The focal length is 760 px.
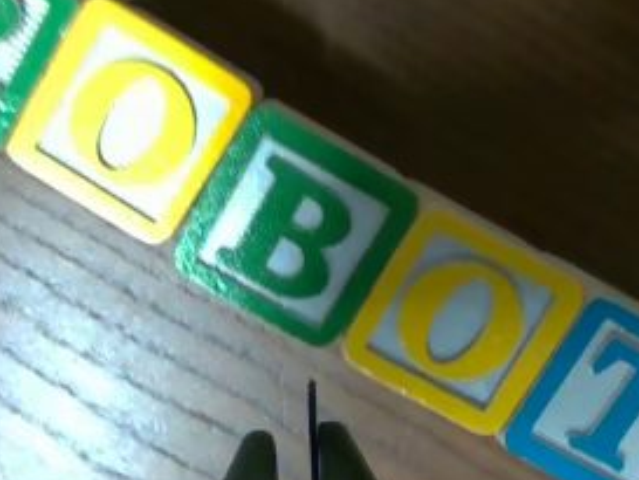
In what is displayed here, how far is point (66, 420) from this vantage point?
0.517 ft

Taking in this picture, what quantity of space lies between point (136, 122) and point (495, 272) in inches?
2.38

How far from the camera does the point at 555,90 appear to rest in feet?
0.475

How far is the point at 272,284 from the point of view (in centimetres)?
12.1

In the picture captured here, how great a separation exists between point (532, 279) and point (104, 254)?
82 millimetres

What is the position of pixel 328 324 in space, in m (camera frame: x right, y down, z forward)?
(0.001, 0.013, 0.122)

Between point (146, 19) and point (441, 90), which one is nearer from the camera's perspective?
point (146, 19)

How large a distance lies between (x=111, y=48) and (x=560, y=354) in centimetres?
8.5

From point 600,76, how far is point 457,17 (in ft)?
0.095

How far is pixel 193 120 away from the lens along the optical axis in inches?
4.54

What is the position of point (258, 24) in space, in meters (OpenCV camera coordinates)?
(-0.012, -0.041, 0.141)

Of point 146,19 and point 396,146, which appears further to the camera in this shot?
point 396,146

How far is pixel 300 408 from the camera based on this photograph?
0.517 ft

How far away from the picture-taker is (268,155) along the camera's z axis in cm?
11.7

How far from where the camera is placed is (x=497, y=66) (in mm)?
144

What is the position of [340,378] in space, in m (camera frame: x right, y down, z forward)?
(0.004, 0.028, 0.156)

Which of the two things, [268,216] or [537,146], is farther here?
[537,146]

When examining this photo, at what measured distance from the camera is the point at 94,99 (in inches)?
4.51

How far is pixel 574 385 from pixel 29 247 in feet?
0.343

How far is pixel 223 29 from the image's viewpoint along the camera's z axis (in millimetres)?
141
